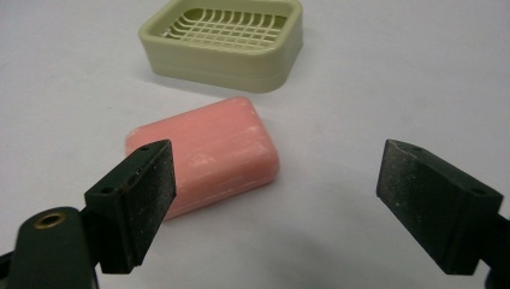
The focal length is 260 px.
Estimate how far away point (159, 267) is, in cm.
12.9
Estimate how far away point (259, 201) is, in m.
0.145
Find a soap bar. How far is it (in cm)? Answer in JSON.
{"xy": [205, 154], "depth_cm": 13.3}
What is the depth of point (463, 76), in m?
0.187
